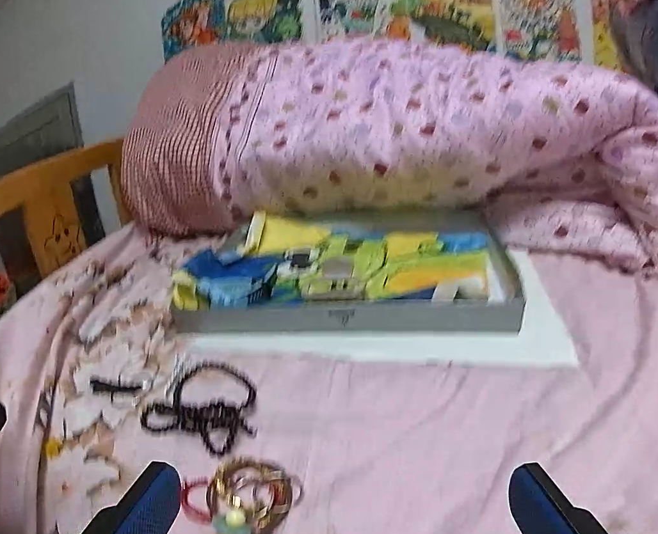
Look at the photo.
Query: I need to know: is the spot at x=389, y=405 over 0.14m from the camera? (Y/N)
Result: Y.
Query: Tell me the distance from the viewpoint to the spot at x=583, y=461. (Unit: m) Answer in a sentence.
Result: It's 0.184m away.
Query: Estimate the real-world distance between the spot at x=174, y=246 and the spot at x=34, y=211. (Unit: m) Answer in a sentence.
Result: It's about 0.271m.
